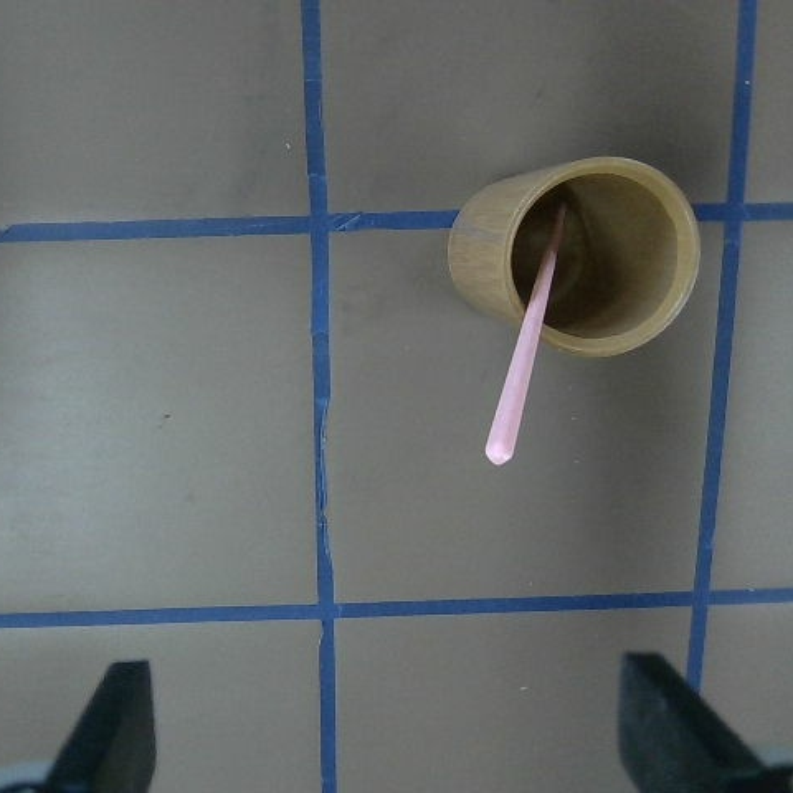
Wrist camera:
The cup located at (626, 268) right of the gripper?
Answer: yes
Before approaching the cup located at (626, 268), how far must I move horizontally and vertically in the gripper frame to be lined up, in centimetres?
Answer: right by 13.6, up by 9.6
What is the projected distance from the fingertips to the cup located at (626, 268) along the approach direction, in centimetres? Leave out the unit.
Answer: 23.0
